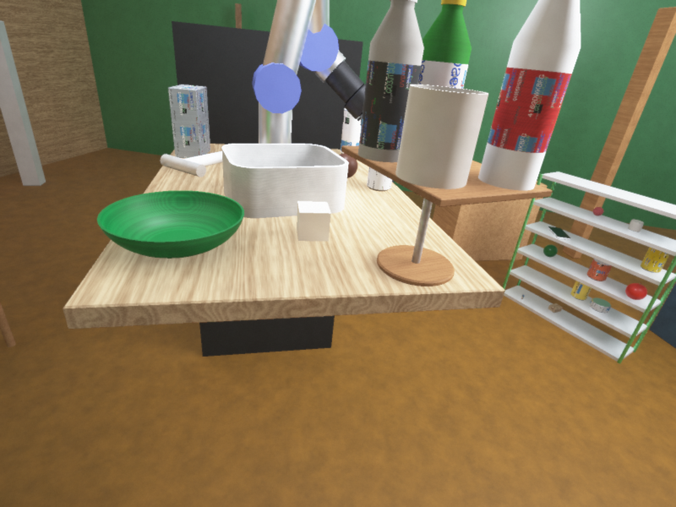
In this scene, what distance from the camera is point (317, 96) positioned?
3.976 ft

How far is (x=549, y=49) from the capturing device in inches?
13.96

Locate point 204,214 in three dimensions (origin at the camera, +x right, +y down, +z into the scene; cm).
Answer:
(-20.5, -6.0, 59.8)

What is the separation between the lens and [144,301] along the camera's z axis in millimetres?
421

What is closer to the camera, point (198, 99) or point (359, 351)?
point (198, 99)

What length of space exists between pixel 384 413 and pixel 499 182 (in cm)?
120.0

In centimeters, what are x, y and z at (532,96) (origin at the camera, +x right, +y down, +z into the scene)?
(18.7, -15.1, 37.4)

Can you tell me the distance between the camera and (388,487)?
3.852 feet

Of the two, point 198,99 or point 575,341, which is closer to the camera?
point 198,99

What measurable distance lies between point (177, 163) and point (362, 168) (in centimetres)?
43.7

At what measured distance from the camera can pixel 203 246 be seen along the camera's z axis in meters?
0.476

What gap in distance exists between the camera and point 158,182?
761 mm

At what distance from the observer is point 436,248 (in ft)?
1.996

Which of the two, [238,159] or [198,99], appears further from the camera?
[198,99]

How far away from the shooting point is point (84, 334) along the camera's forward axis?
164.6 cm

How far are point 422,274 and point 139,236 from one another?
0.391 metres

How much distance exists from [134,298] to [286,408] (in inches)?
43.36
